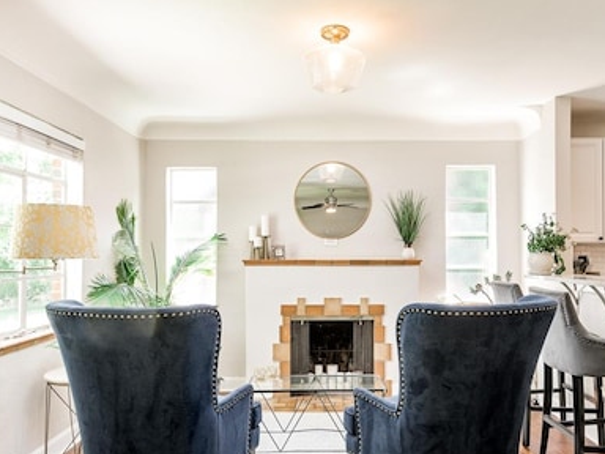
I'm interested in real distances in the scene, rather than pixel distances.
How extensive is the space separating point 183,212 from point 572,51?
357cm

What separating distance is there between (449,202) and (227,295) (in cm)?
240

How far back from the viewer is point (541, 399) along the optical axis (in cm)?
386

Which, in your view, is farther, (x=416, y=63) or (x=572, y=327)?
(x=416, y=63)

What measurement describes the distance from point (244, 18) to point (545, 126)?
9.04 ft

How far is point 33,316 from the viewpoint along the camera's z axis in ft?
10.0

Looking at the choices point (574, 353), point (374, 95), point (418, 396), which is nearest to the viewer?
point (418, 396)

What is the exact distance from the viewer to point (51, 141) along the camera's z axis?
125 inches

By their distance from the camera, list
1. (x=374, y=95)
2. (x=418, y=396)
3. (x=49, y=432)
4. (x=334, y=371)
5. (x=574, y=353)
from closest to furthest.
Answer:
(x=418, y=396) < (x=574, y=353) < (x=49, y=432) < (x=374, y=95) < (x=334, y=371)

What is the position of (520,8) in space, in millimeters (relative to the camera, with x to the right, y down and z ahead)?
(1110, -1102, 2400)

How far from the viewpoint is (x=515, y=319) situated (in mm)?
1856

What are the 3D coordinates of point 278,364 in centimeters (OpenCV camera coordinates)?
(-22, 128, 438)

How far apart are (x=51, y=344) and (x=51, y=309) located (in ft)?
3.63

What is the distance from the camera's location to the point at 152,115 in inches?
175

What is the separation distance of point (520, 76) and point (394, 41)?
1159mm

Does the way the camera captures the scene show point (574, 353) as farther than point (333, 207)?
No

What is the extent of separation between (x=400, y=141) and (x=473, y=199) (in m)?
0.93

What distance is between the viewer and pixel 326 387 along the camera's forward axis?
9.60 ft

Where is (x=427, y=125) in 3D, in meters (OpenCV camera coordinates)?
(1.24, -0.99, 4.64)

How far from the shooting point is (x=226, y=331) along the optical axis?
4712 millimetres

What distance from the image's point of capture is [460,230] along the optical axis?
15.4 feet

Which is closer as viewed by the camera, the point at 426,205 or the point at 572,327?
the point at 572,327

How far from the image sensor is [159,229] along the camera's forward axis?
4.75 meters
